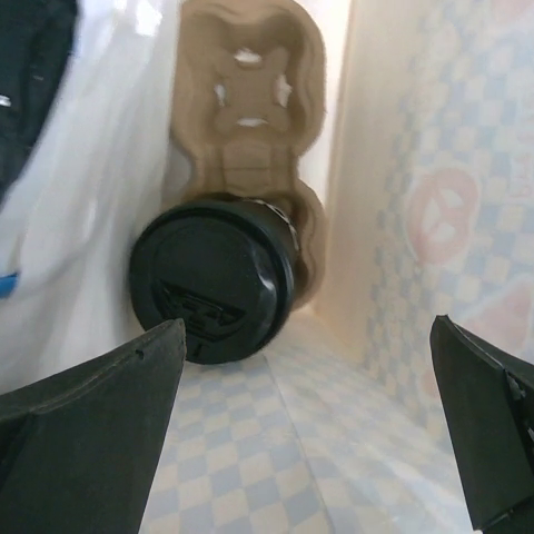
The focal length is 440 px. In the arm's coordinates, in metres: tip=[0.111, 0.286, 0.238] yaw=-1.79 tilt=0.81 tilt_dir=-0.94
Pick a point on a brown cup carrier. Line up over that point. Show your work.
Brown cup carrier: at (248, 91)
Spot straight below the gripper: (140, 224)
Offset right in the image ≈ 0.086 m
Offset up in the image ≈ 0.095 m
Image right, in the arm's axes = (cos(yaw), sin(yaw)) = (cos(-1.79), sin(-1.79)) = (-0.217, -0.976)
Image up, in the arm's axes = (-sin(yaw), cos(yaw)) = (0.976, -0.217)
Move = offset right · image right + offset up · image up = 0.086 · (-0.217, -0.976) + 0.095 · (0.976, -0.217) = (0.074, -0.105) m
Goal = tip + move = (0.111, 0.286) + (0.074, -0.105) = (0.185, 0.181) m
Length of the move = √(0.074² + (-0.105)²) = 0.128 m
Already lined up (within 0.02 m)? 0.128 ≥ 0.02, so no
